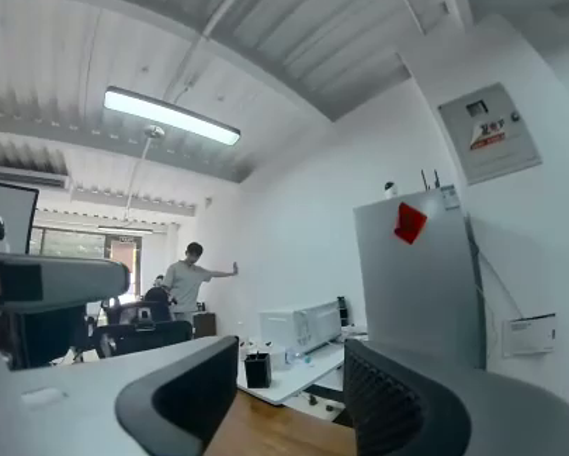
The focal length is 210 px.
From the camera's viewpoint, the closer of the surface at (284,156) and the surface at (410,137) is the surface at (410,137).
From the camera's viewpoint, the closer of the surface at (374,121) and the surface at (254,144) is the surface at (374,121).
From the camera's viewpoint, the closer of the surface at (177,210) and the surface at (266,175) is the surface at (266,175).
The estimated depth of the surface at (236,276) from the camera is 2.86 m.
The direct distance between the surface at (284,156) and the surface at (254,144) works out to 0.43 m.
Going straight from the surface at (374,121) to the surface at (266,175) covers 1.44 m.
